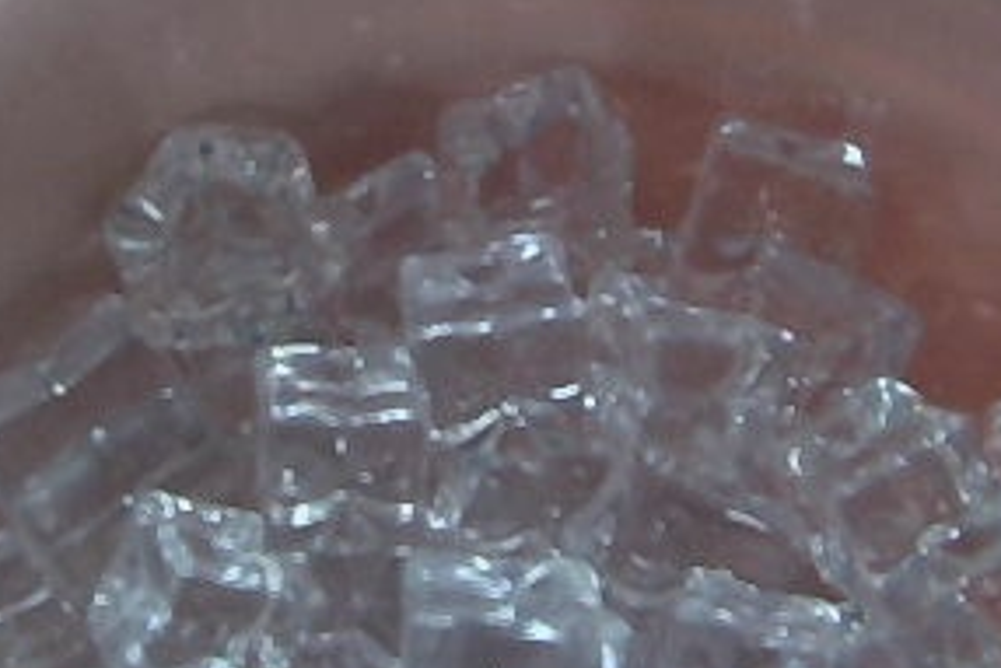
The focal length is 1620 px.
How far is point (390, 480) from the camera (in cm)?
18.3
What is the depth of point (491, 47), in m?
0.17
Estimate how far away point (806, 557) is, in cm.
18.3
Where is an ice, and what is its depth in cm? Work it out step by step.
Location: (218, 250)
Edge pixels: (188, 127), (242, 344)
Size in pixels = √((242 − 188)² + (344 − 127)²) = 224 px
Real size ≈ 2.6 cm
Distance from the camera = focal length × real size ÷ size in pixels = 1620 × 2.6 ÷ 224 = 18.8 cm
